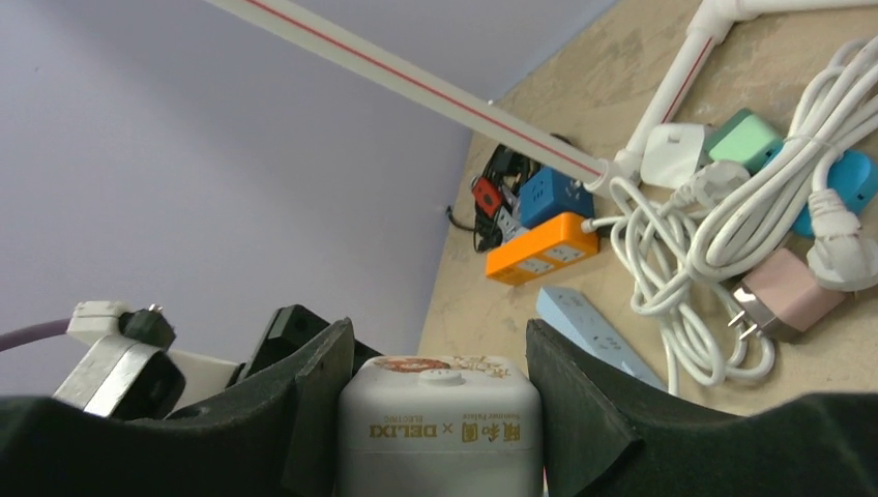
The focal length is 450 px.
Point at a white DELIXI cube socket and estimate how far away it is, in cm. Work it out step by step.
Pixel: (440, 414)
Opposite edges: (340, 426), (540, 426)
Span in pixels = 540 - 340 = 200 px
True span ~ 4.7 cm
Depth = focal length * true span / span in pixels = 450 * 4.7 / 200 = 10.6 cm
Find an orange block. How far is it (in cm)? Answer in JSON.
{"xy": [553, 245], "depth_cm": 46.8}
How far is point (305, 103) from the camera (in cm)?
82.7
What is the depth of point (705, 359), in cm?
30.5
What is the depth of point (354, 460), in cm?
10.2
